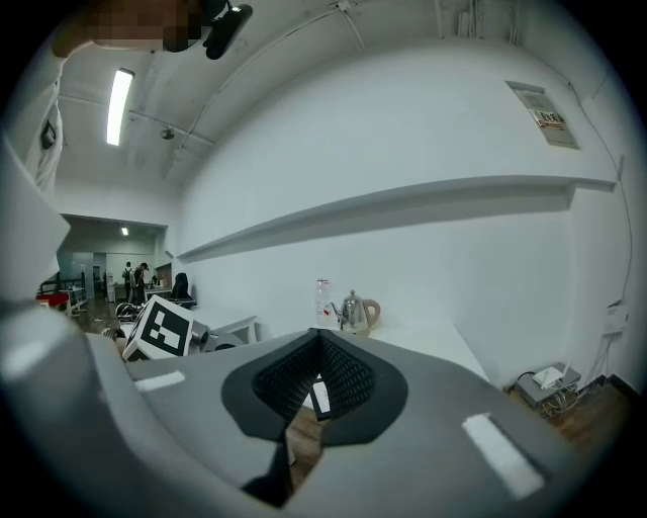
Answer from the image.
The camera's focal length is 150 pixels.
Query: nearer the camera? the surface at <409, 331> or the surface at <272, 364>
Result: It looks like the surface at <272, 364> is nearer.
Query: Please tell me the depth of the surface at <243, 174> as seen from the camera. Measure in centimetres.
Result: Around 121 cm.
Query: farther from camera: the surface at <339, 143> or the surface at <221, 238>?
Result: The surface at <221, 238>.
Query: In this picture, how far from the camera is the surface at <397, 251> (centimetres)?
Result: 78 cm from the camera.
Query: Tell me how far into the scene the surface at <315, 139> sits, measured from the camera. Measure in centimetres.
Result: Around 86 cm.
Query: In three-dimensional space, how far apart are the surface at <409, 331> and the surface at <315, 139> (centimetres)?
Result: Looks like 127 cm.
